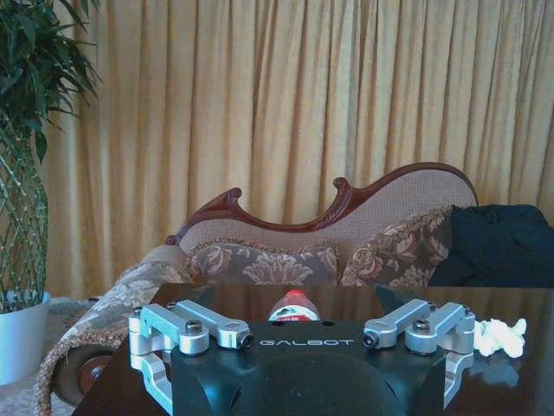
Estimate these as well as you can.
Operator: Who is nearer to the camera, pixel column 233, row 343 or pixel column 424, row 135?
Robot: pixel column 233, row 343
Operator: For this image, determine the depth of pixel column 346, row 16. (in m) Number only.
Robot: 2.19
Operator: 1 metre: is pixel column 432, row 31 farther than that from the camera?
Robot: Yes
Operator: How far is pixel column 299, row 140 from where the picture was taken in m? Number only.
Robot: 2.29
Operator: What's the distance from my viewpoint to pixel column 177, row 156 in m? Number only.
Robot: 2.21
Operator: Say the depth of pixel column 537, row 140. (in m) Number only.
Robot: 2.48
